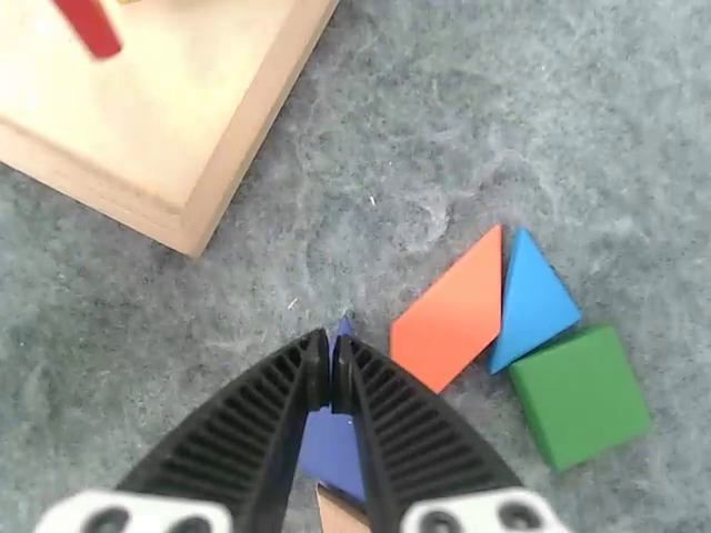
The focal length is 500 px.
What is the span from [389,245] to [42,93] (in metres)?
0.122

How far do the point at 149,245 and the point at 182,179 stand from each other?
2.4 cm

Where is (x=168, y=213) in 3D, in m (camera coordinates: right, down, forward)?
(-0.063, -0.017, 0.161)

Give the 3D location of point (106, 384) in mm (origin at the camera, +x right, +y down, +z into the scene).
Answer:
(-83, 38, 160)

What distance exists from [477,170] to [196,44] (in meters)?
0.101

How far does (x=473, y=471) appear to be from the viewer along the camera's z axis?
8.3cm

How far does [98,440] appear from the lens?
0.522ft

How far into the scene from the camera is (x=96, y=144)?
0.161 meters

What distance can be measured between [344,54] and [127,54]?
0.232 ft

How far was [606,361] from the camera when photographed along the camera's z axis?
160 mm

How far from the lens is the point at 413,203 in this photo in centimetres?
16.7

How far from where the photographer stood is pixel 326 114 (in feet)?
0.550

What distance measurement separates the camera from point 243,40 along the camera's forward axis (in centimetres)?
16.5

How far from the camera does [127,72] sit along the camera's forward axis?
0.535 ft

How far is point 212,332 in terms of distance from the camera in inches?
6.40

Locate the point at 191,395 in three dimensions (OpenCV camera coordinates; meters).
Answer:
(-0.056, 0.041, 0.161)

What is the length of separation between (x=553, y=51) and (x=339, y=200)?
0.296 ft
